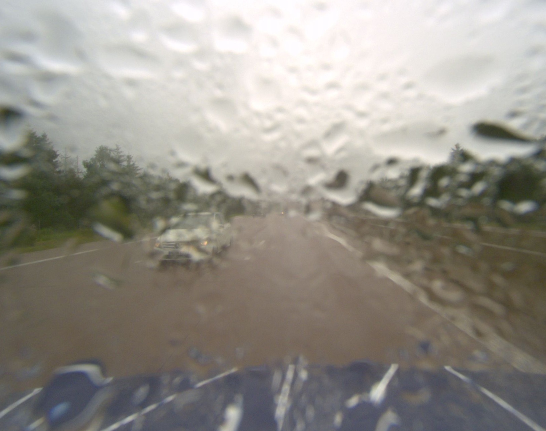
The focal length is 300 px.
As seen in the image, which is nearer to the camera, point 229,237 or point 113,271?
point 113,271

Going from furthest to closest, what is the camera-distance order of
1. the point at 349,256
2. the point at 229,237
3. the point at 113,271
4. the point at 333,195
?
the point at 229,237
the point at 349,256
the point at 113,271
the point at 333,195

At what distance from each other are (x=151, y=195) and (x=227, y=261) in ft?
159

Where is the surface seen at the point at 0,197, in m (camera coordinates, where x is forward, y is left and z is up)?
(30.53, 25.62, 1.67)

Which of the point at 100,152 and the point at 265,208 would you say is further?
the point at 265,208

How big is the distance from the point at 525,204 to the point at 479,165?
34816 millimetres

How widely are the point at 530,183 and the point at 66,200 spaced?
218 feet

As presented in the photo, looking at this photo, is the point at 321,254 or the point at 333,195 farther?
the point at 321,254

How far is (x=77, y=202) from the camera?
4133 centimetres

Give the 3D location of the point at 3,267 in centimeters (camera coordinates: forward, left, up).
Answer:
(1099, 911, -176)

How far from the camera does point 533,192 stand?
3906 centimetres

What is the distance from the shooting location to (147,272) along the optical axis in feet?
29.1

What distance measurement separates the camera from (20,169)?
34298 millimetres

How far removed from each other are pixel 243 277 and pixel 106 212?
1601 inches

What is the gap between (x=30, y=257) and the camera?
1354 cm

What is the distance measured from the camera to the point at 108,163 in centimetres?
4357

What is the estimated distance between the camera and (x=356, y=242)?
13.9 m

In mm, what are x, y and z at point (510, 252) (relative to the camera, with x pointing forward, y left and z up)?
(7439, -6126, -964)

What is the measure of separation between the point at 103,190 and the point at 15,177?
8.58 m

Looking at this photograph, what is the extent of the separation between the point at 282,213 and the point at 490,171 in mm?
48906

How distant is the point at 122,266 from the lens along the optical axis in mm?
10081

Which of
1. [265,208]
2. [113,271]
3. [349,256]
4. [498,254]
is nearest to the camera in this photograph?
[498,254]

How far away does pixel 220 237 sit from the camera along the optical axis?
10.3 metres
